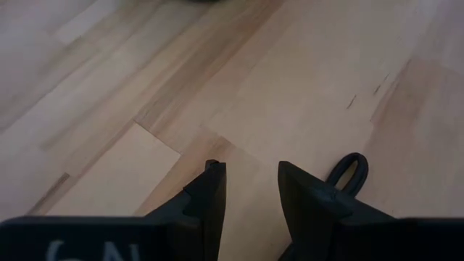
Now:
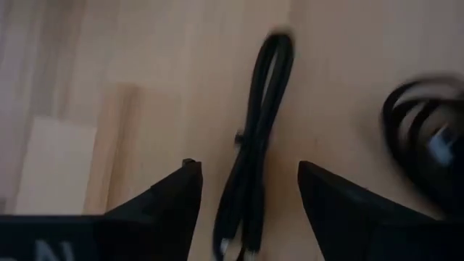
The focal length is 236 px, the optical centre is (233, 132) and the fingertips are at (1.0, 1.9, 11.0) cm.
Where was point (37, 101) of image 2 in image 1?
[145, 113]
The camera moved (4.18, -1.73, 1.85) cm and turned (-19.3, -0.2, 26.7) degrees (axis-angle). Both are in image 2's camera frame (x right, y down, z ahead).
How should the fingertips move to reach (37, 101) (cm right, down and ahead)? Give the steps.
Match in image 1: (145, 113)
Lens distortion: small
Corrected for the turn = (145, 113) rotated by (19.3, 0.2, -26.7) degrees = (123, 77)
Disparity in x = 123 - 37 = 86 px
Pixels from centre = 123 - 233 = -110 px
Depth = (focal length * move right - pixels from centre * move ahead) / disparity = (236 * 4.18 - (-110) * 1.85) / 86 = (986.48 - (-203.5)) / 86 = 1189.98 / 86 = 13.8 cm
Right of the camera ~ -11.7 cm
Down from the camera ~ -1.9 cm
From the fingertips = (right, down, depth) - fingertips = (-11.7, -1.9, 13.8) - (1.0, 1.9, 11.0) = (-12.7, -3.8, 2.8) cm
Is that point where the fingertips would close? no
